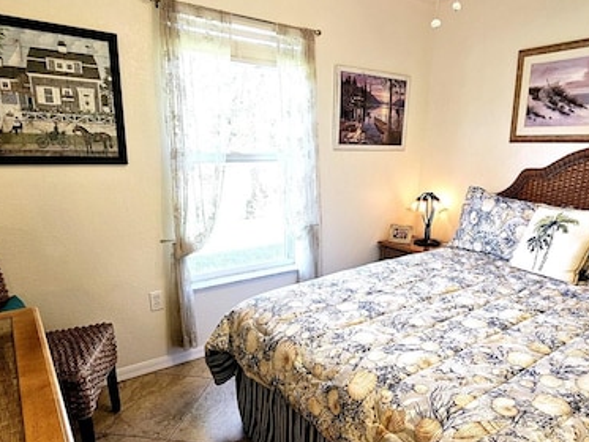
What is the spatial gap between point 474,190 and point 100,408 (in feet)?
8.73

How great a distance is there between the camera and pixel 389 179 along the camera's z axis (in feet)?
11.0

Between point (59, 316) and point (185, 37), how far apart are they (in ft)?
5.36

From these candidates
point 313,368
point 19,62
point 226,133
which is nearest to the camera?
point 313,368

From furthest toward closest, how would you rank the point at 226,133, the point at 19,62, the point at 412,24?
the point at 412,24, the point at 226,133, the point at 19,62

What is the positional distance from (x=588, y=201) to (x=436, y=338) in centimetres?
170

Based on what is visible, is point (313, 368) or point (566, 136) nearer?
point (313, 368)

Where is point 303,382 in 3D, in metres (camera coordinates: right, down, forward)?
(0.04, 0.56, 1.37)

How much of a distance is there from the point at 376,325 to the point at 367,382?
35cm

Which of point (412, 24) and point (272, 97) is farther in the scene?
point (412, 24)

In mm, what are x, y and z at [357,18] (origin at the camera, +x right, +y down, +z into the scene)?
(464, -1407, 2942)

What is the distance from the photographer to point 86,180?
2232 millimetres

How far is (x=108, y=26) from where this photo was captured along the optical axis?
2195 millimetres

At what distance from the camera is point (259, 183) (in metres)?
2.79

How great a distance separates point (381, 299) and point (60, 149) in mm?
1715

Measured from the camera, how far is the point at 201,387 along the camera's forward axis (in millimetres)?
2393

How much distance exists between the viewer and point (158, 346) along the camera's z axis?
2.57 m

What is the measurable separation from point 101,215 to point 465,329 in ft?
6.26

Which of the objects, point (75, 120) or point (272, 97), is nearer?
point (75, 120)

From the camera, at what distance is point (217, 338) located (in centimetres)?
185

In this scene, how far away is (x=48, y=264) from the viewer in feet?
7.20

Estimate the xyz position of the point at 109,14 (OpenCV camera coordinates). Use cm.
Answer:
(-89, -100, 219)

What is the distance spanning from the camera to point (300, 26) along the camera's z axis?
2712 mm
